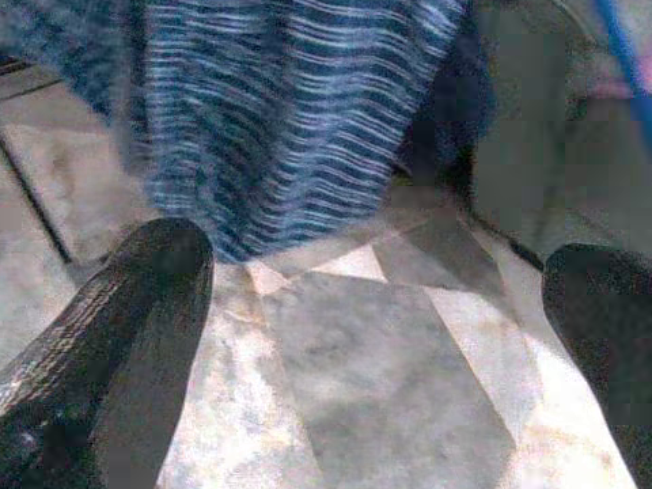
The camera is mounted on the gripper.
Does point (431,480) fall at a range of less than 30 centimeters from the camera? Answer in JSON.
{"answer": false}
Of the two, point (292,132) and point (381,345), which is closest to the camera? Answer in JSON.
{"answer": "point (292,132)"}
Compute the depth of point (213,152) in camera coordinates. Answer in cm. A rough figure will do. Answer in JSON.
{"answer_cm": 53}
Which is the more faraway one, point (23,313) or point (12,19)? Answer in JSON.
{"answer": "point (23,313)"}
What is the distance between the camera and point (482,265)? Answer in cm. A rough figure will do. Answer in JSON.
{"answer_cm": 106}
